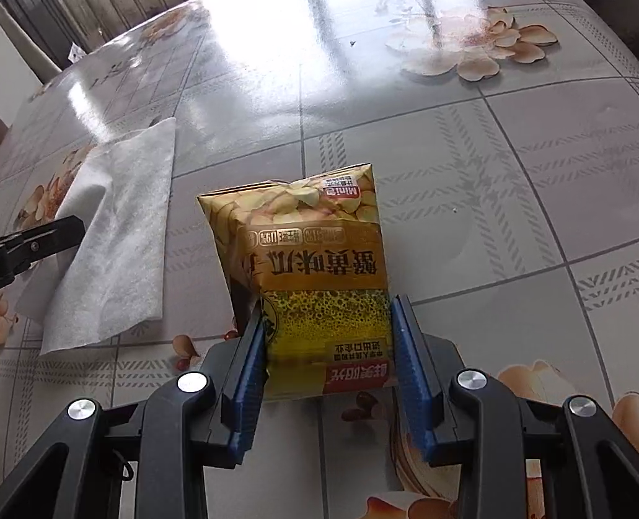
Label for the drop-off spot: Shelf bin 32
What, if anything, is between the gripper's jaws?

A yellow and gold snack packet is between the jaws.

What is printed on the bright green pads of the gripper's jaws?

The pads are blue, not green.

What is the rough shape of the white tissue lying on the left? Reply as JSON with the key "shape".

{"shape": "rectangular"}

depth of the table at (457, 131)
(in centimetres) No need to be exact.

That's 17cm.

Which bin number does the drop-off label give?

The label gives bin number 32.

